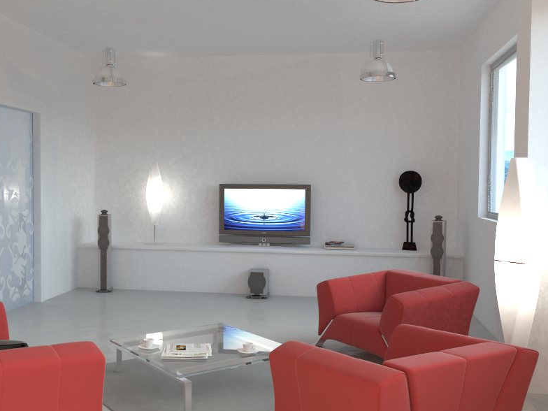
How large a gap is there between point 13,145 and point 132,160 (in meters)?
2.36

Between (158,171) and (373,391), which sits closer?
(373,391)

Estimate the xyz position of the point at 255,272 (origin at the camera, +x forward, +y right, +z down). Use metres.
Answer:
(8.47, -0.26, 0.92)

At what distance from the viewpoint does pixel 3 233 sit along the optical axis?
726cm

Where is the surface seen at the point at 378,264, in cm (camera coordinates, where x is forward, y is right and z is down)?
(862, 143, 81)

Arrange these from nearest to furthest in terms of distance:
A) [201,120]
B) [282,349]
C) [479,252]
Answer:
[282,349] → [479,252] → [201,120]

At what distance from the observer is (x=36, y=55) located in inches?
308

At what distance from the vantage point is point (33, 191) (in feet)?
26.1

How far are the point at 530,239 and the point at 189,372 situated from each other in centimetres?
251

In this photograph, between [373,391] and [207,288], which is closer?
[373,391]

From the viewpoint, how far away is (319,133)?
924 centimetres

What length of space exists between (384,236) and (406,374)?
6367mm

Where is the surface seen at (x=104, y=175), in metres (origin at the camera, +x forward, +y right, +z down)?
(9.67, -2.68, -0.47)

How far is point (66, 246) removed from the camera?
28.7 feet

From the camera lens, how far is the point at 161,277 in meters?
8.99

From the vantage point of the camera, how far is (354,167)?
362 inches

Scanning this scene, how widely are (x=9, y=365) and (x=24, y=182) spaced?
5164 mm

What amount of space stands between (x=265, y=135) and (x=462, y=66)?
2.93 m

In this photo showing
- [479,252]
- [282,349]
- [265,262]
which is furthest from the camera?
[265,262]

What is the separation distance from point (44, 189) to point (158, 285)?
2.15 m

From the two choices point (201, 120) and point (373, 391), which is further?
point (201, 120)

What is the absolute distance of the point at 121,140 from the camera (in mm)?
9617

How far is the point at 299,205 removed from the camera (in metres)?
9.07
